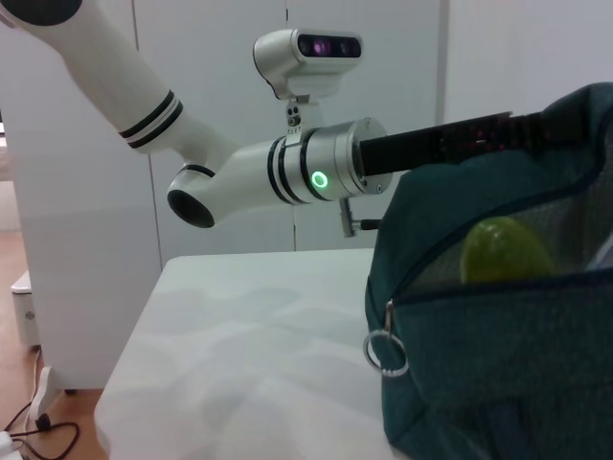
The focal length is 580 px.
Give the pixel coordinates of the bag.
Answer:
[498,373]

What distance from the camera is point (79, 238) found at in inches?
59.63

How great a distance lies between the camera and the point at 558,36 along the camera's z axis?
2.687 feet

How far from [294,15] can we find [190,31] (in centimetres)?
24.2

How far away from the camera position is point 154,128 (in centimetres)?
45.3

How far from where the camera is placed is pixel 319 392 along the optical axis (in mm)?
459

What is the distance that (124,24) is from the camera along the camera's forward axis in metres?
1.339

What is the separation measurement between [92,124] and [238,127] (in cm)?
35.7

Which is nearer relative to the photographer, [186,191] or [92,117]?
[186,191]

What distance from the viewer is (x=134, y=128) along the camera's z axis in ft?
1.468

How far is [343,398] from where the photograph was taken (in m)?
0.452

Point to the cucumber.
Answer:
(506, 251)

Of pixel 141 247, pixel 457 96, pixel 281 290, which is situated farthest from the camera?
pixel 141 247

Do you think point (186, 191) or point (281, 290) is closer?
point (186, 191)

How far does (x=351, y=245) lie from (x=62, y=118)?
0.772 meters

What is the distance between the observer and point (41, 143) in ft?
4.713

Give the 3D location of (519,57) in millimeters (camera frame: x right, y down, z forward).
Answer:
(332, -283, 941)

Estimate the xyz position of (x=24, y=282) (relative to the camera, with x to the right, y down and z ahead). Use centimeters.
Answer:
(-93.6, 16.0, 190.0)

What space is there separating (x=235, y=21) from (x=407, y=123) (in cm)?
46.0
